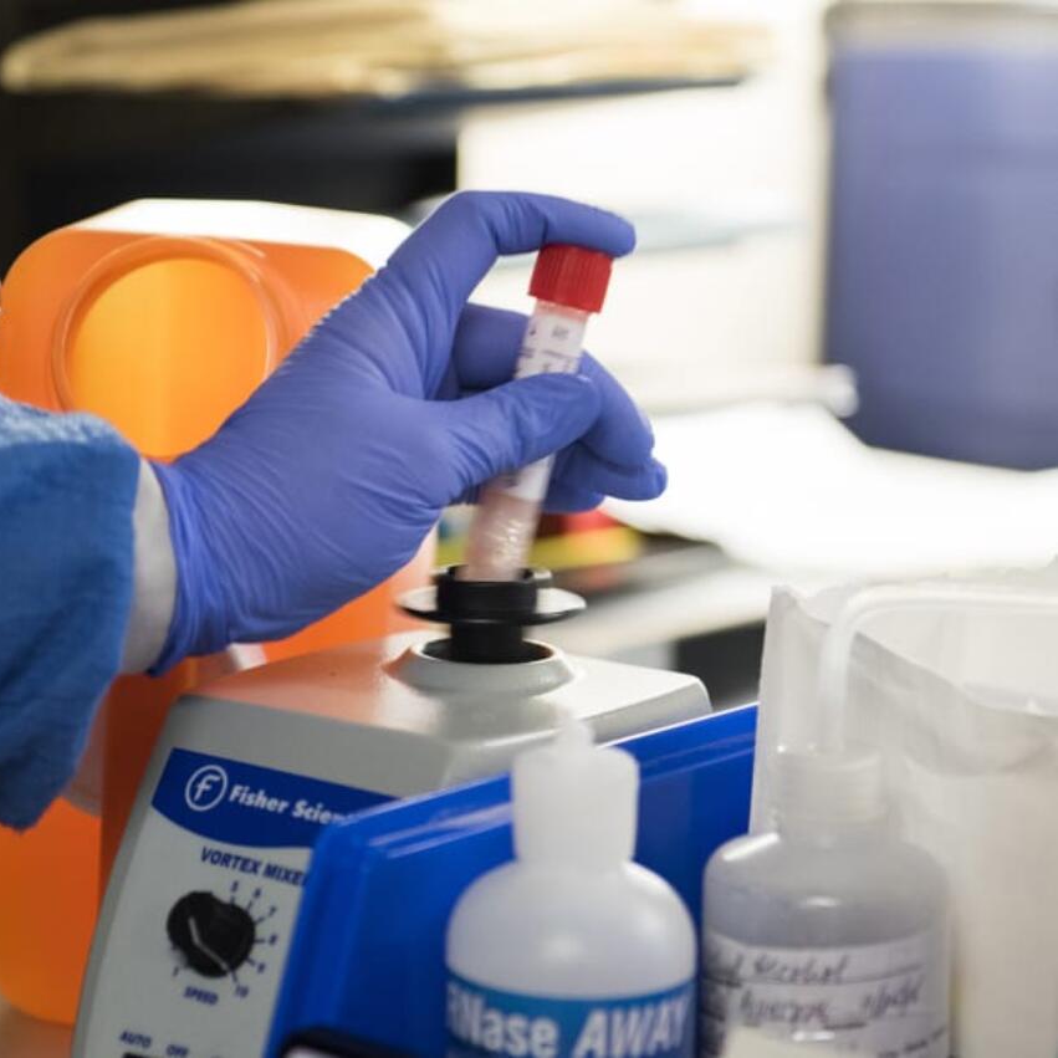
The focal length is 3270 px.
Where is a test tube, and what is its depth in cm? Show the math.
Position in the image: (537, 354)
Endpoints: (489, 579), (579, 248)
Apparent span = sqrt((579 - 489)^2 + (579 - 248)^2) = 343 px
True span ≈ 9.7 cm
Distance from the camera = focal length * true span / apparent span = 3270 * 9.7 / 343 = 92.5 cm
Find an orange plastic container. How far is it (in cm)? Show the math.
Position in the image: (163, 391)
Endpoints: (41, 1012), (213, 208)
Apparent span = sqrt((213 - 41)^2 + (1012 - 208)^2) = 822 px
True span ≈ 26.0 cm
Distance from the camera = focal length * true span / apparent span = 3270 * 26.0 / 822 = 103.4 cm
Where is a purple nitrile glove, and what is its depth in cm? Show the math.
Position in the image: (392, 430)
Endpoints: (159, 659), (630, 243)
Apparent span = sqrt((630 - 159)^2 + (659 - 243)^2) = 628 px
True span ≈ 18.0 cm
Distance from the camera = focal length * true span / apparent span = 3270 * 18.0 / 628 = 93.7 cm
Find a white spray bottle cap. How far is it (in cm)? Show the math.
Position in the image: (573, 801)
Endpoints: (570, 711), (578, 867)
Apparent span = sqrt((578 - 570)^2 + (867 - 711)^2) = 156 px
True span ≈ 3.6 cm
Distance from the camera = focal length * true span / apparent span = 3270 * 3.6 / 156 = 75.5 cm
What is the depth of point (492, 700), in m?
0.880
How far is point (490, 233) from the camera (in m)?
0.966
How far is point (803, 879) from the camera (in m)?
0.779
